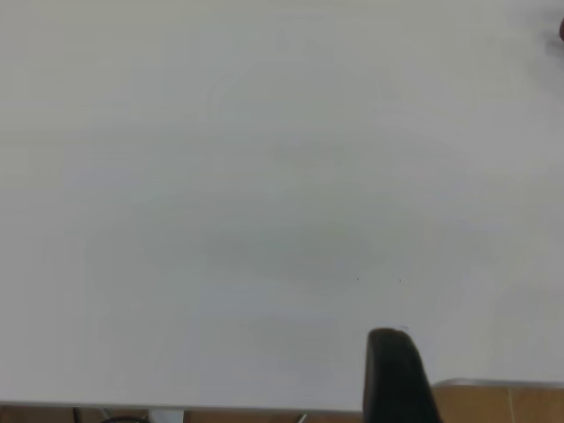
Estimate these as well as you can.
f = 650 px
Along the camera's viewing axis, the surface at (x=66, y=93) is 58.3 cm out.
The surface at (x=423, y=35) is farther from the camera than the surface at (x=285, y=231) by 8.5 cm.
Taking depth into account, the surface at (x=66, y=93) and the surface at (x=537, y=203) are 41.4 cm apart.
